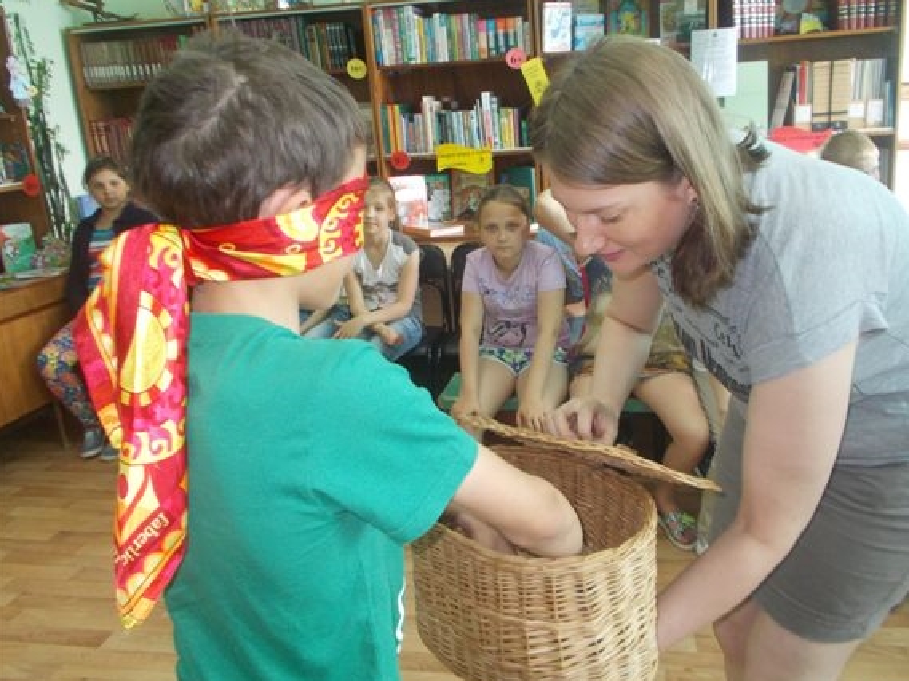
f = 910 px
### depth from camera for the basket lid
A: 169.6 centimetres B: 84.7 centimetres C: 240.1 centimetres D: 119.8 centimetres
D: 119.8 centimetres

### Need the closer of the spot at x=748, y=552 and the red patterned scarf to the camera.
A: the red patterned scarf B: the spot at x=748, y=552
A: the red patterned scarf

### Measure the straight-line distance from the basket lid at x=593, y=454 to the red patterned scarf at x=158, y=370.
A: 97.9 centimetres B: 31.1 centimetres C: 55.2 centimetres
C: 55.2 centimetres

